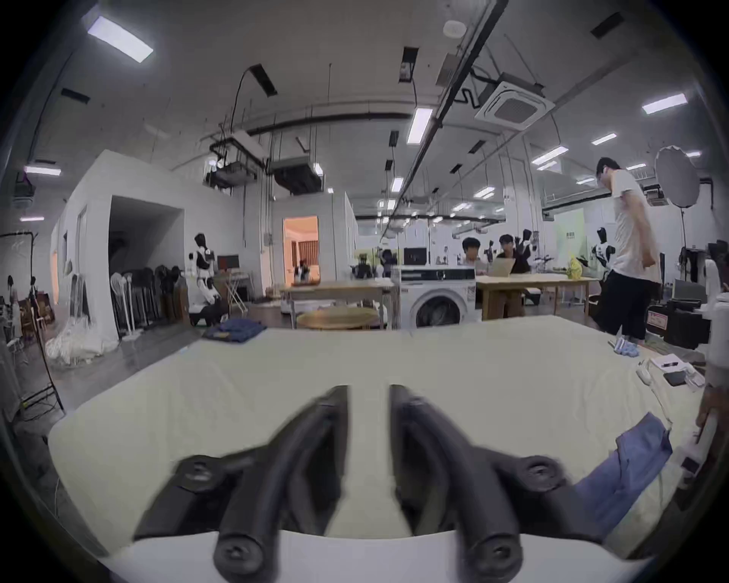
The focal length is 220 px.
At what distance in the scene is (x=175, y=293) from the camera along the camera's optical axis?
327.6 centimetres

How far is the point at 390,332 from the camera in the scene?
1.014 metres

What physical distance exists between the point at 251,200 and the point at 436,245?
670.7 centimetres

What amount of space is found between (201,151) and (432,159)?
27.157ft

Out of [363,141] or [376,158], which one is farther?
[376,158]

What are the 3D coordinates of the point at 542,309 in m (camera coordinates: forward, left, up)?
(3.259, -3.416, -0.344)

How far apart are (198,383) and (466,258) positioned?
9.122 ft

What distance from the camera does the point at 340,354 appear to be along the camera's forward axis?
75.5 cm

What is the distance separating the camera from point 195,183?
3.623 meters

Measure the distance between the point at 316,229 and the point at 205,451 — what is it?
681.0 cm

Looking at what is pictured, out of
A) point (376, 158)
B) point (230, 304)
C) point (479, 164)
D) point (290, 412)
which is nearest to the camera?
point (290, 412)

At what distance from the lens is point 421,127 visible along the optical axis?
3.167 meters

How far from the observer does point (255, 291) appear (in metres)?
5.636

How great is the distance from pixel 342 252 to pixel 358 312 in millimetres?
4584

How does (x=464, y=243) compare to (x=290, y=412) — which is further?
(x=464, y=243)

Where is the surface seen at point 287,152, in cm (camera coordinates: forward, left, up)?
(609.9, 263.3, 477.4)

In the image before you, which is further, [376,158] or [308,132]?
[376,158]

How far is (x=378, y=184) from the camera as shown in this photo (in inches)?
336.88

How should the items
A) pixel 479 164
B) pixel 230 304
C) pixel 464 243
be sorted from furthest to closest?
1. pixel 479 164
2. pixel 230 304
3. pixel 464 243

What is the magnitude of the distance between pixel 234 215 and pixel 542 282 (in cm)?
683.1

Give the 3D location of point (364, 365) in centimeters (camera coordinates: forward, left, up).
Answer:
(66.8, 0.2, -23.5)

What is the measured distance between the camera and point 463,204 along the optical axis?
814.1 centimetres

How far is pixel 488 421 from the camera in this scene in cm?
34.5
